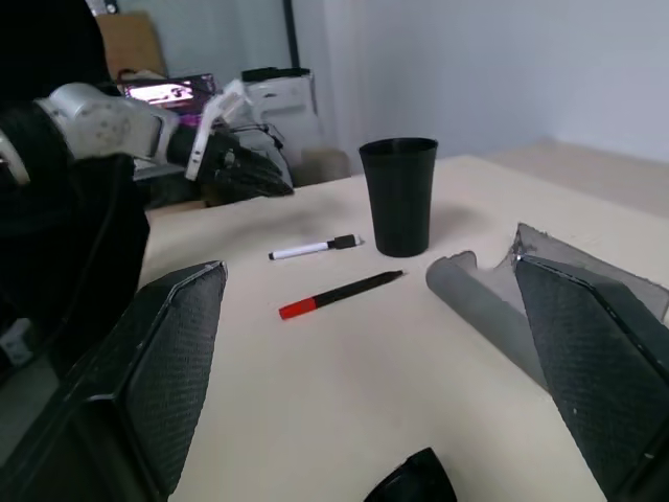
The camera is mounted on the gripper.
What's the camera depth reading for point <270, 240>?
0.525 m
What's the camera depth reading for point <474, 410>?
0.255 m
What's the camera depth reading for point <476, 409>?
0.256 m
